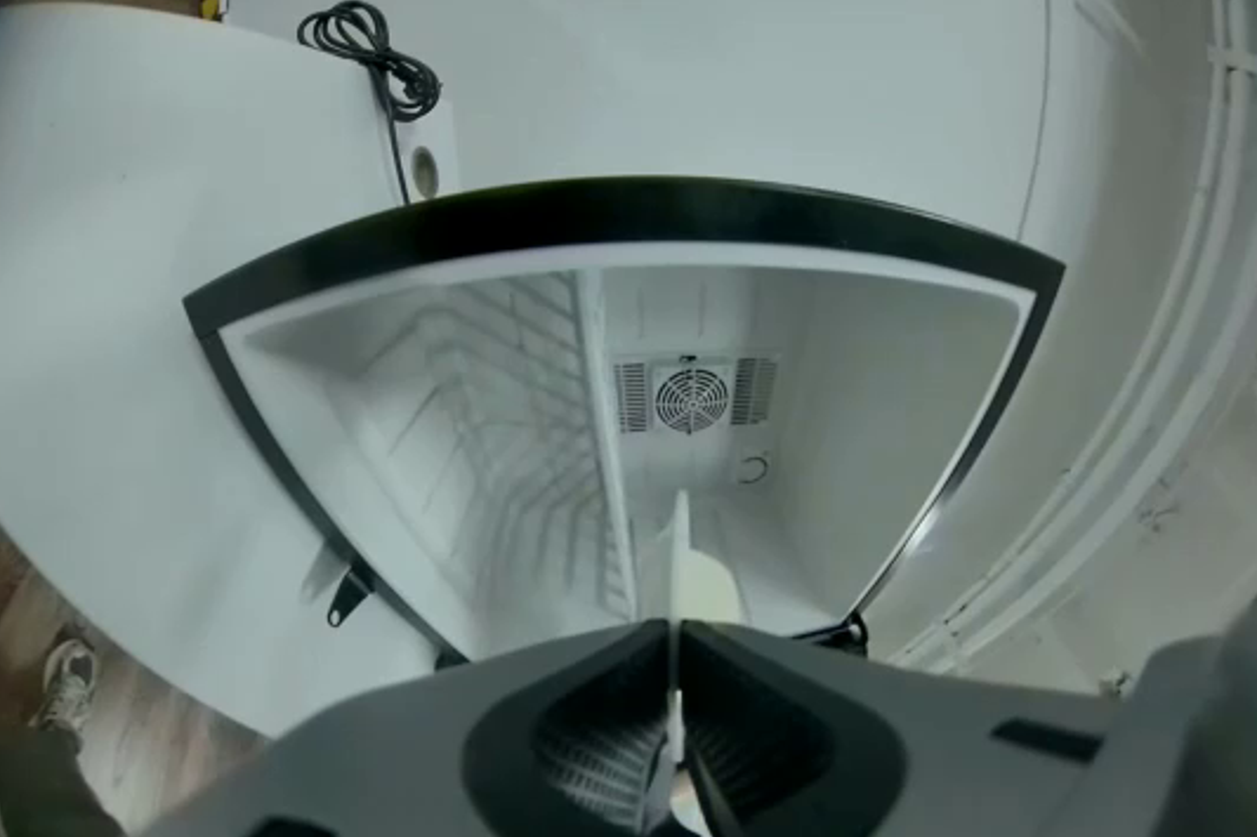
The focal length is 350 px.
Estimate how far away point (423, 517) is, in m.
0.256
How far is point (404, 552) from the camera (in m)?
0.226
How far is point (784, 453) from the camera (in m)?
0.455
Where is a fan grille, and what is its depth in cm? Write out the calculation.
Pixel: (692, 399)
Edge pixels: (656, 400), (727, 400)
Apparent span = 727 - 656 = 71 px
Actual span ≈ 7.8 cm
Distance from the camera = focal length · actual span / apparent span = 350 · 7.8 / 71 = 38.5 cm
